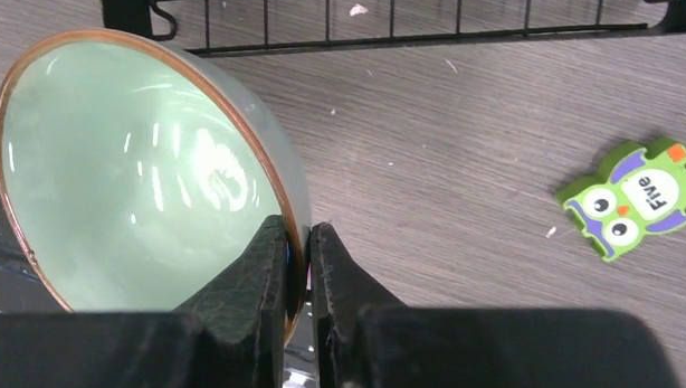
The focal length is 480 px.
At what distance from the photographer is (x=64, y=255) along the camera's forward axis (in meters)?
0.17

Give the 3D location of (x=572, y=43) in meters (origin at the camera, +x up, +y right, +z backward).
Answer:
(0.087, 0.131, -0.282)

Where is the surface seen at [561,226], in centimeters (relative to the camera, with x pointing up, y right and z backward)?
(-2.0, 13.8, -31.8)

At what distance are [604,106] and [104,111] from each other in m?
0.27

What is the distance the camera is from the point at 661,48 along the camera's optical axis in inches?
10.96

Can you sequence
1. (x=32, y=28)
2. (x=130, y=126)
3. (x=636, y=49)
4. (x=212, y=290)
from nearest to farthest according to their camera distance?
(x=212, y=290)
(x=130, y=126)
(x=636, y=49)
(x=32, y=28)

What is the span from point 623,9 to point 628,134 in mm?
72

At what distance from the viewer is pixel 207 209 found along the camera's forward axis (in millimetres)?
175

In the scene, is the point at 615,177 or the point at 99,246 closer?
the point at 99,246

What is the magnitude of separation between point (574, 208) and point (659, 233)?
0.164 feet

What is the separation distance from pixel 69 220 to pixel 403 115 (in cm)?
20.1

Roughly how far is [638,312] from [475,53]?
0.20 metres

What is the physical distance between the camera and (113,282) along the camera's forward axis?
0.571 ft

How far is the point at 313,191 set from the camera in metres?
0.33

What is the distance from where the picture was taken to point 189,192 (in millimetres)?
175

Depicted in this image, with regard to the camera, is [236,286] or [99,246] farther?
[99,246]

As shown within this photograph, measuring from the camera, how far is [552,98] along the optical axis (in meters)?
0.29

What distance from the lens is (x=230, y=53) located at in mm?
289

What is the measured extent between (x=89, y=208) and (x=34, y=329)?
157mm

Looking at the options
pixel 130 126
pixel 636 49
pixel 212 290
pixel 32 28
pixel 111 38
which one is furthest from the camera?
pixel 32 28

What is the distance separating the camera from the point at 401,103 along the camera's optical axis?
0.989 ft

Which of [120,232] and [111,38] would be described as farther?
[120,232]

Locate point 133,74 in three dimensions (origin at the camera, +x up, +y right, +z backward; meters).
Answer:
(0.038, -0.066, -0.146)
